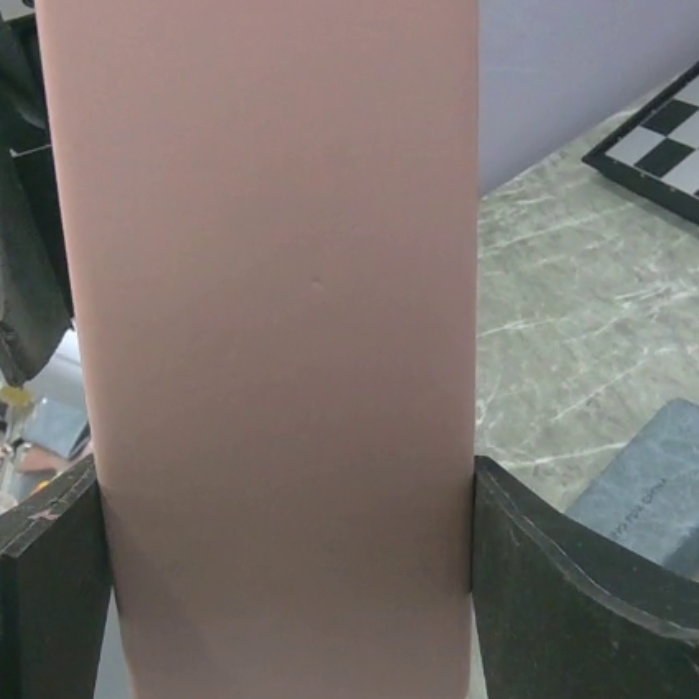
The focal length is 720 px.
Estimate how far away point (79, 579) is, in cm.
11.8
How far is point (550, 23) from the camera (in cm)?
64.9
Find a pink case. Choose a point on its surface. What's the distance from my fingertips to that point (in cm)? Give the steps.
Where the fingertips would meet: at (294, 468), depth: about 14.9 cm
Pink case: at (263, 109), depth: about 10.9 cm
Forward = object depth - fingertip depth = 10.9 - 14.9 = -4.0 cm
Right of the fingertips: about -0.3 cm
Down from the fingertips: about -6.0 cm
Distance = sqrt(forward^2 + right^2 + down^2) = sqrt((-4.0)^2 + (-0.3)^2 + (-6.0)^2) = 7.2 cm
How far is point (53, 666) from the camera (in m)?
0.106
